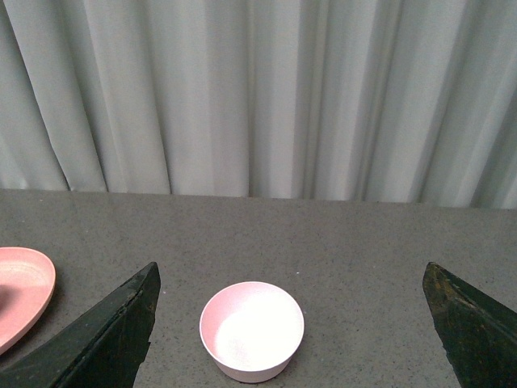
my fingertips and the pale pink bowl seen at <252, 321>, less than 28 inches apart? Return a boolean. true
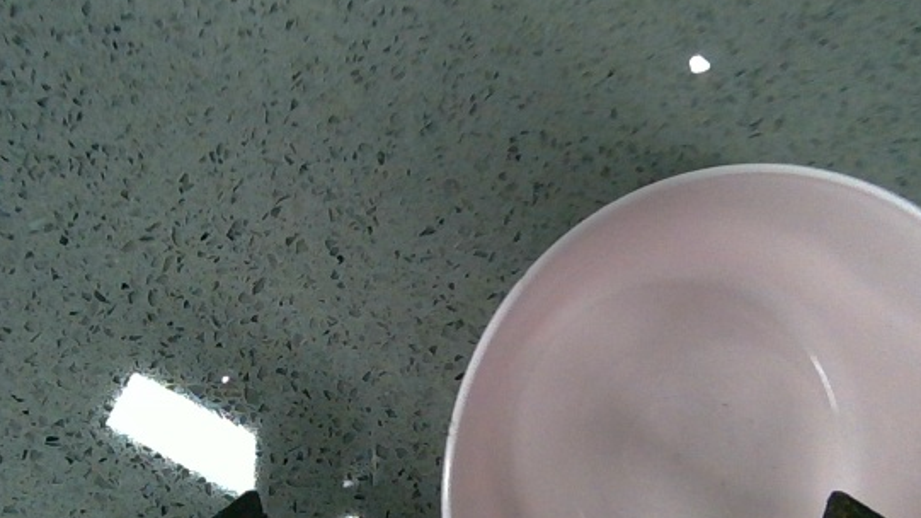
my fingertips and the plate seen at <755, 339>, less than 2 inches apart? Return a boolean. false
